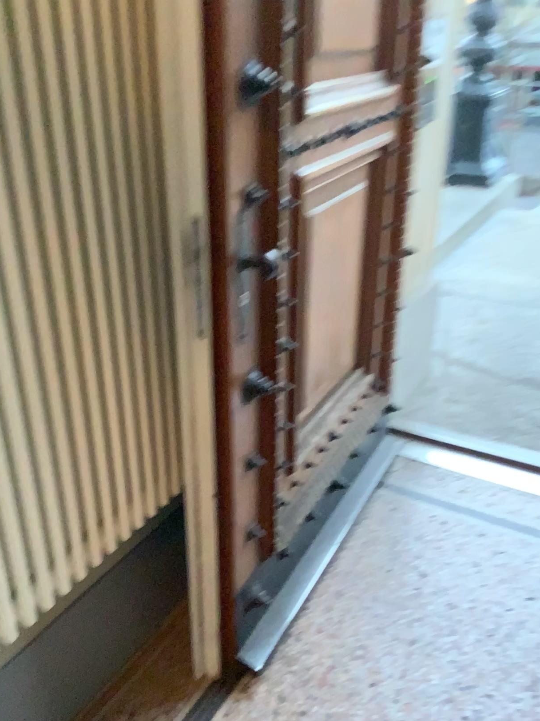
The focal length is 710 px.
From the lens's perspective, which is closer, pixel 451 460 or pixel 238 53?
pixel 238 53

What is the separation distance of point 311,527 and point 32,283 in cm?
127

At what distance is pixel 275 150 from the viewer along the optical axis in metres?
1.29

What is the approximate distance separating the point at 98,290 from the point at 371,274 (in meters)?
1.33

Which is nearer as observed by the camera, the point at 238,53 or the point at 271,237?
the point at 238,53

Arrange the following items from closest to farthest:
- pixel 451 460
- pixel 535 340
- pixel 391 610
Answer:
pixel 391 610 → pixel 451 460 → pixel 535 340

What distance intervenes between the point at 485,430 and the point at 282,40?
2056mm

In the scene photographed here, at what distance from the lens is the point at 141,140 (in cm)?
119

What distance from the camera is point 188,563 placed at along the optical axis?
5.15ft

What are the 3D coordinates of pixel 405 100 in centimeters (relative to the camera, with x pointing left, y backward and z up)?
(-50, -261, 95)

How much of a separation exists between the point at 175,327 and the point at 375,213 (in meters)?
1.24

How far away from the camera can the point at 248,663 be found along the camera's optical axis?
1738 millimetres

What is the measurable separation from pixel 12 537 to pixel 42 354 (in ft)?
1.09

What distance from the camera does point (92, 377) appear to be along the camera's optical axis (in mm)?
1363

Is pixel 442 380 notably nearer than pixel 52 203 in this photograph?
No

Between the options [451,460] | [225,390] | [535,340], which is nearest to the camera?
[225,390]

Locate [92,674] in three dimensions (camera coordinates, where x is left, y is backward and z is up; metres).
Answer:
(0.43, -1.68, -0.75)

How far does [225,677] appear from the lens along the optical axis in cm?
173

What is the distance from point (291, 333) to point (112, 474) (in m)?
0.57

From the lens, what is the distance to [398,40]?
2372 mm

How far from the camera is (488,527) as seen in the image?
7.53 ft

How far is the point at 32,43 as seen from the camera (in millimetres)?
1056

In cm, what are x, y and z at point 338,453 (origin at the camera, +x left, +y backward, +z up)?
(-22, -231, -30)
